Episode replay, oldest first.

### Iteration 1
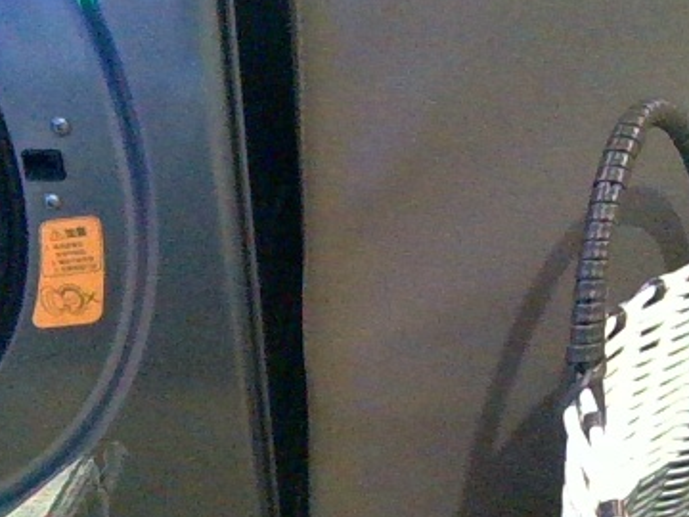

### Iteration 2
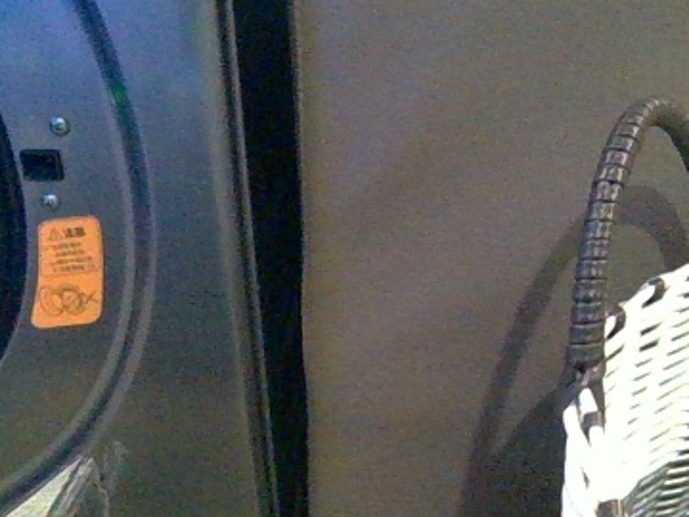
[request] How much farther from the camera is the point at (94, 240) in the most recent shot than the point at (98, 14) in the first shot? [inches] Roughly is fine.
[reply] 2 inches.
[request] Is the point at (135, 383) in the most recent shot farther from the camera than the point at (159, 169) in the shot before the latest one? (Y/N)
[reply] Y.
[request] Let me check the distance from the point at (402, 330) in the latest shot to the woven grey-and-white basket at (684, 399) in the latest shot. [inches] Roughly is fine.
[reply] 6 inches.
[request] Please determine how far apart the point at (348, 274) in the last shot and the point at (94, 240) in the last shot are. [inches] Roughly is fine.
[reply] 5 inches.
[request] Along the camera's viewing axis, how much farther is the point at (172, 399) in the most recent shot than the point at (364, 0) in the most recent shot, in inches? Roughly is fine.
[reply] 3 inches.
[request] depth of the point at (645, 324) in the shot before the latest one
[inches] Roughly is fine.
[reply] 12 inches.
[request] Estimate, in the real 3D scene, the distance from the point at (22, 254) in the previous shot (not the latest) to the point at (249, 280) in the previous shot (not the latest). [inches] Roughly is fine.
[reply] 5 inches.
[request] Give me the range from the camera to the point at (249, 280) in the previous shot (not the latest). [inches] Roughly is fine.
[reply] 15 inches.
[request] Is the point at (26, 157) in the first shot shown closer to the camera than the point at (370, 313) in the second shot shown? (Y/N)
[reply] Y.
